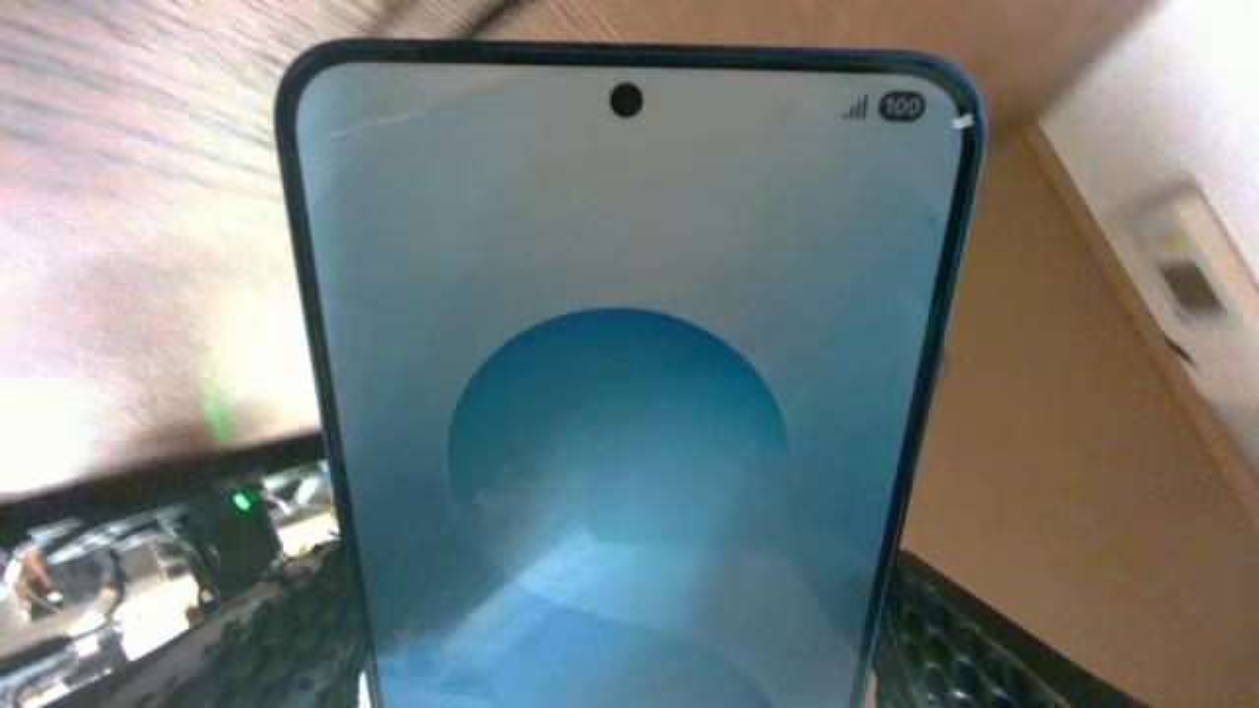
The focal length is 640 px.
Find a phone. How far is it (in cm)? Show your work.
Position in the image: (626, 235)
Endpoints: (317, 372), (931, 381)
Size in the image = sqrt((931 - 317)^2 + (381 - 372)^2) = 614 px
Actual size: about 7.4 cm
Distance = focal length * actual size / size in the image = 640 * 7.4 / 614 = 7.7 cm
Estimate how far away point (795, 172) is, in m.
0.068
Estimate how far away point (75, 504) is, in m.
0.393
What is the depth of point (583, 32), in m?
0.187
